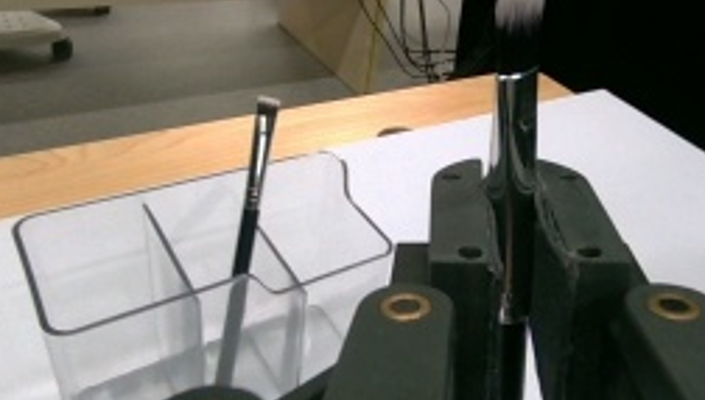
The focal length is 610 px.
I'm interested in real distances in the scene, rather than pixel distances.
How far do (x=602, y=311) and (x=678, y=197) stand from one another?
46.4 cm

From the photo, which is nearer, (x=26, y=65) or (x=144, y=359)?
(x=144, y=359)

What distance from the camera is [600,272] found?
0.075 metres

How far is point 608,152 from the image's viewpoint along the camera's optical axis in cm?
52.0

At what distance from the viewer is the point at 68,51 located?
5.982ft

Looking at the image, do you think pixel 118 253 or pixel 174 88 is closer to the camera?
pixel 118 253

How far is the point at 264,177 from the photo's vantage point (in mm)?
270

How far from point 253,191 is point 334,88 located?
1652 millimetres

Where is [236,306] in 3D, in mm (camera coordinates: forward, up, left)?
(227, -38, 40)

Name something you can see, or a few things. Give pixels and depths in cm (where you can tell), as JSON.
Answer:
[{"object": "slimmer brush", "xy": [255, 194], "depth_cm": 26.7}, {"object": "makeup brush", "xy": [516, 138]}]

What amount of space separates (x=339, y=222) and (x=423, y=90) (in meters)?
0.358

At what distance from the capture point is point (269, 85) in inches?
72.72

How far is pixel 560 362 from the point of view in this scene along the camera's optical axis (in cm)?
8.1

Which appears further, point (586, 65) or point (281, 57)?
point (281, 57)

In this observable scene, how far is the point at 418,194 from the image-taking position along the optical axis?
0.440 meters

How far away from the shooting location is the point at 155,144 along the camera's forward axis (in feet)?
1.615

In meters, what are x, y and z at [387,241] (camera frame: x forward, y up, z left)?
(0.263, -0.018, -0.016)

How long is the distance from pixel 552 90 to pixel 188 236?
1.647ft
